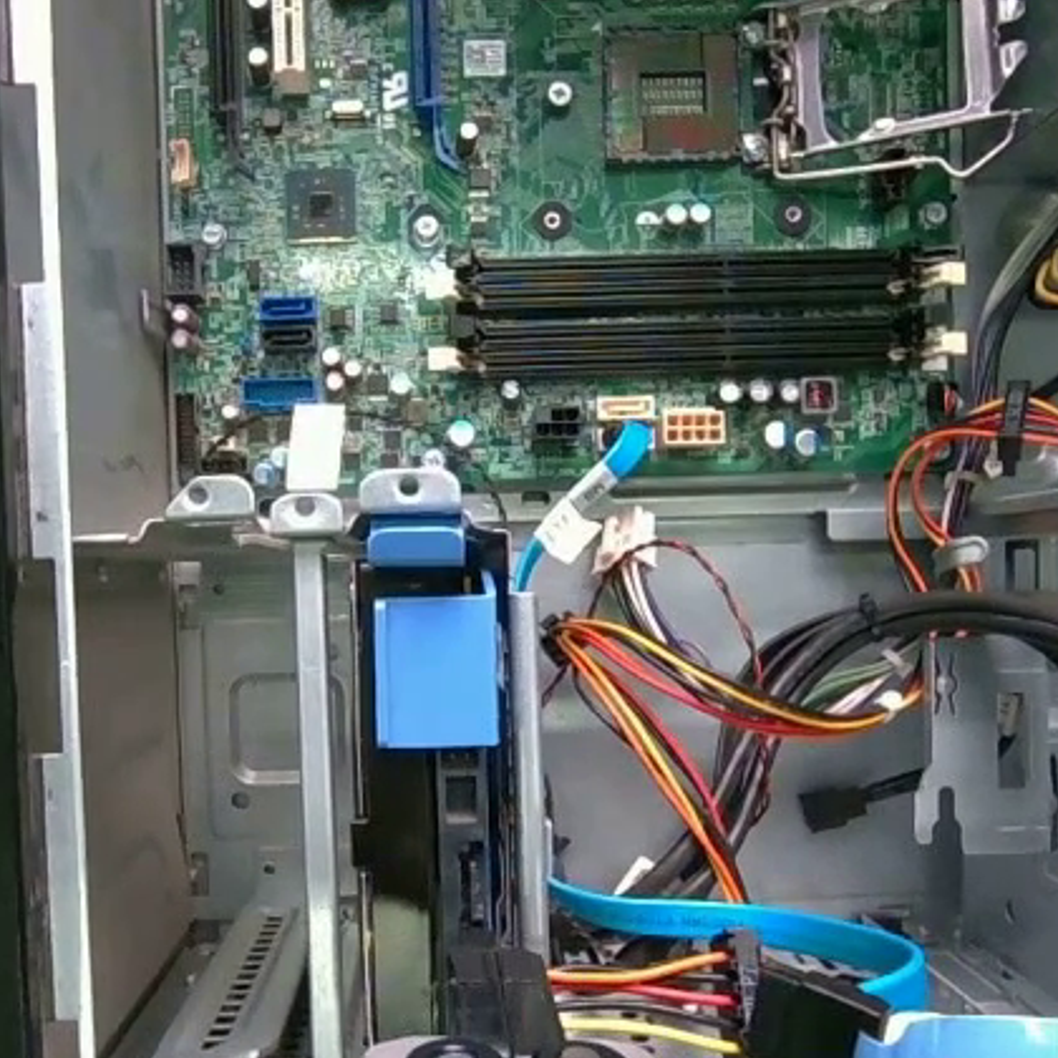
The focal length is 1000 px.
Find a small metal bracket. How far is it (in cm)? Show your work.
Pixel: (215, 497)
Edge pixels: (175, 498), (253, 498)
Size in the image = 253 - 175 = 78 px
True size: about 1.4 cm
Depth = focal length * true size / size in the image = 1000 * 1.4 / 78 = 17.9 cm
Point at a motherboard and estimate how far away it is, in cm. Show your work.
Pixel: (487, 220)
Edge pixels: (167, 238), (950, 238)
Size in the image = 950 - 167 = 783 px
True size: about 24.5 cm
Depth = focal length * true size / size in the image = 1000 * 24.5 / 783 = 31.3 cm
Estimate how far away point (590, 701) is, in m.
0.269
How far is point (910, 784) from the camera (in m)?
0.320
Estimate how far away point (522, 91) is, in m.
0.308
